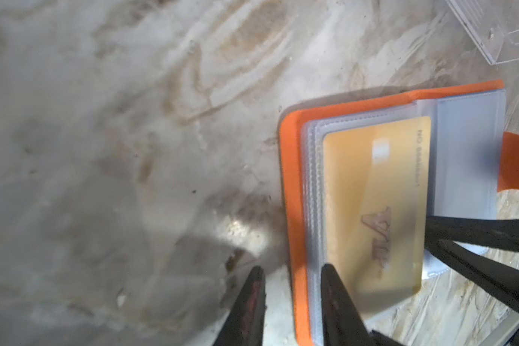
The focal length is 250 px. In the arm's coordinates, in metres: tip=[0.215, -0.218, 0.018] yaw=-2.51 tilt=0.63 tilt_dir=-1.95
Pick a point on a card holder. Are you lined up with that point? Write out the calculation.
Card holder: pixel (294, 213)
Going straight down, the gripper lands at: (277, 269)
Error right in the image ≈ 0.005 m
Error up in the image ≈ 0.022 m
Image right, in the arm's axes = (cos(yaw), sin(yaw)) = (cos(-2.51), sin(-2.51)) = (-0.807, -0.590)
Image up, in the arm's axes = (-sin(yaw), cos(yaw)) = (0.590, -0.807)
Move = error right × image right + error up × image up = 0.005 × (-0.807, -0.590) + 0.022 × (0.590, -0.807) = (0.009, -0.021) m
New position = tip + move = (0.215, -0.218) + (0.009, -0.021) = (0.224, -0.239) m
Length of the move = √(0.009² + (-0.021)²) = 0.023 m
Lined up (within 0.02 m)? 0.023 ≥ 0.02, so no
